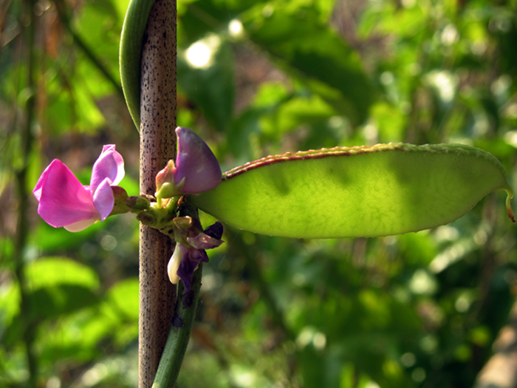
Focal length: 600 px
Question: In this image, is the flat seed pod at <354, 190> narrower than 3 centimetres? Yes or no?
Answer: Yes

Question: Jaw opening for the pink flower at <77, 195>? A rough figure will do. Spell it out.
Answer: Two centimetres

Question: Looking at this picture, how long is the flat seed pod at <354, 190>? A rough figure will do. Spell it out.
Answer: Seven centimetres

Question: What's the minimum gripper opening that fits around the flower bud at <188, 168>? A rough figure will do. Spell it out.
Answer: One centimetre

